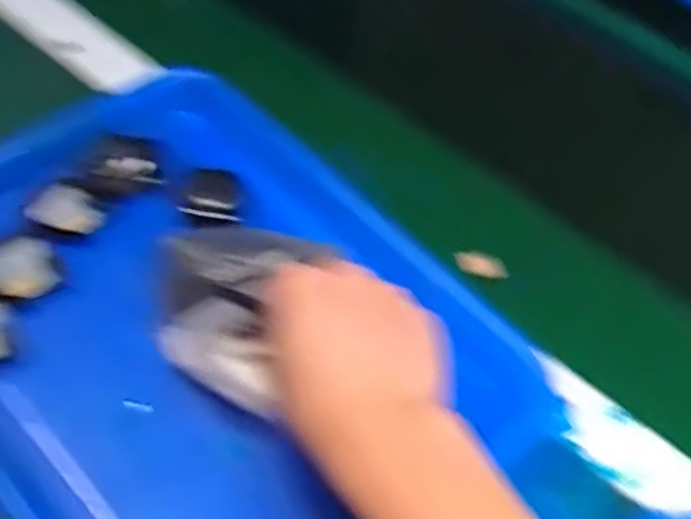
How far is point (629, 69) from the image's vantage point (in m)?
1.040

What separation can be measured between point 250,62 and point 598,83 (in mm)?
505

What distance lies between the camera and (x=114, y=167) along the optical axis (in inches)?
20.90

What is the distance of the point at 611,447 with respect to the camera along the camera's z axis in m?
0.444

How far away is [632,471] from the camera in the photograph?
1.436 ft

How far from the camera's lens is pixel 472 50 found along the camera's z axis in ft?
3.213

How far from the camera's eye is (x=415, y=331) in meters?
0.386

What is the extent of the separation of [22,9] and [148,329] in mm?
399

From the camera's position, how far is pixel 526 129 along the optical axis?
1106 millimetres

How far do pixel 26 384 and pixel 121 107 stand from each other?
0.654 ft

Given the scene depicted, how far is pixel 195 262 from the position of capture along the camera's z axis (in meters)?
0.464

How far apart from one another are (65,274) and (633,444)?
327 millimetres

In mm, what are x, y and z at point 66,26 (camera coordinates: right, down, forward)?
(-238, -199, 725)

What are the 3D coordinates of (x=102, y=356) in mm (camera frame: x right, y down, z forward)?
(-128, 51, 449)

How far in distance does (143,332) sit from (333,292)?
12.4 centimetres

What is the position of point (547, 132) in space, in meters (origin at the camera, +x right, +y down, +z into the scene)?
(0.271, -0.170, 1.117)

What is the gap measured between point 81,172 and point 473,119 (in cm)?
65.0

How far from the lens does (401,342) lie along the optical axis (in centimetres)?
38.2

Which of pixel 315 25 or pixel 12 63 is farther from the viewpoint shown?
pixel 315 25

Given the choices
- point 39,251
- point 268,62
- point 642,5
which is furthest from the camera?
point 268,62

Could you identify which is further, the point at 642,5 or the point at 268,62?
the point at 268,62

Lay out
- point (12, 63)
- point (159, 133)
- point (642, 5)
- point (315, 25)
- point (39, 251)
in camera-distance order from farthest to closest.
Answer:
point (315, 25) > point (642, 5) > point (12, 63) > point (159, 133) > point (39, 251)
